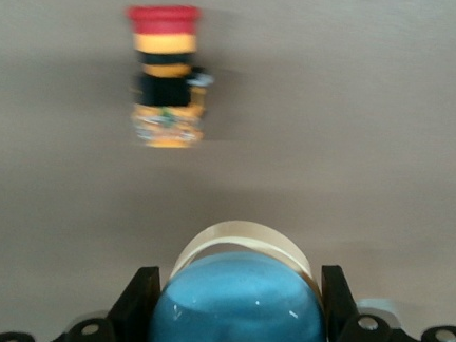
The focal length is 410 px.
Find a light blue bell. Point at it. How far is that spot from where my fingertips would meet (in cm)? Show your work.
Where the fingertips would meet: pixel (239, 283), depth ≈ 16.4 cm
Light blue bell: pixel (234, 318), depth ≈ 11.8 cm
Ahead = object depth - fingertip depth = 11.8 - 16.4 = -4.6 cm
Right of the fingertips ≈ 0.2 cm
Down from the fingertips ≈ -0.6 cm
Total distance = √(ahead² + right² + down²) = √((-4.6)² + 0.2² + (-0.6)²) = 4.6 cm
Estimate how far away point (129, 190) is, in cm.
26.5
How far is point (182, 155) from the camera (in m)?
0.259
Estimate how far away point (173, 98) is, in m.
0.225
